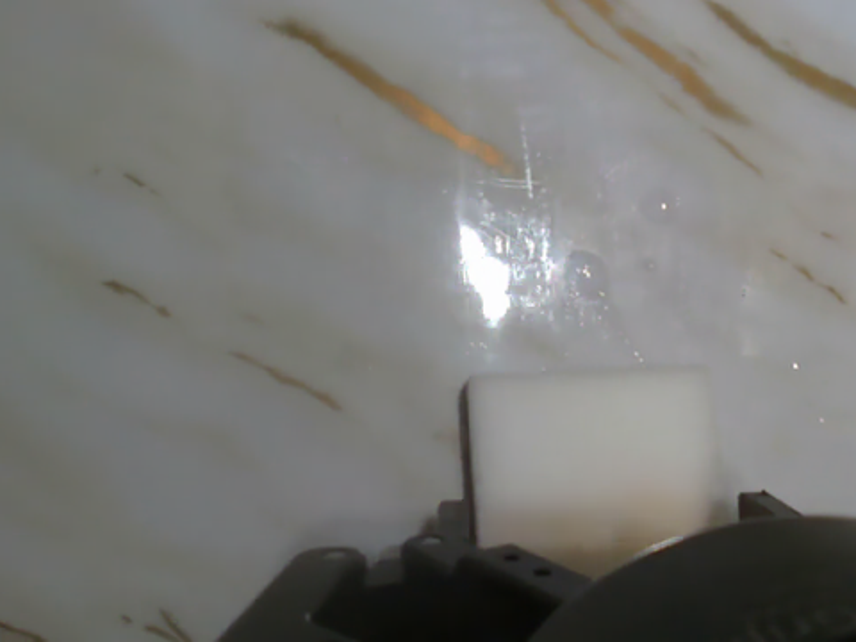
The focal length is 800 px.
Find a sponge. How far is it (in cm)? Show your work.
Position in the image: (591, 455)
Opposite edges: (472, 477), (714, 468)
Apparent size = √((714 - 472)² + (477 - 468)²) = 242 px
True size ≈ 6.7 cm
Depth = focal length · true size / apparent size = 800 · 6.7 / 242 = 22.1 cm
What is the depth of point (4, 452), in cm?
24.3
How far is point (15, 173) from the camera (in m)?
0.252
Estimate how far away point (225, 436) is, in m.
0.245
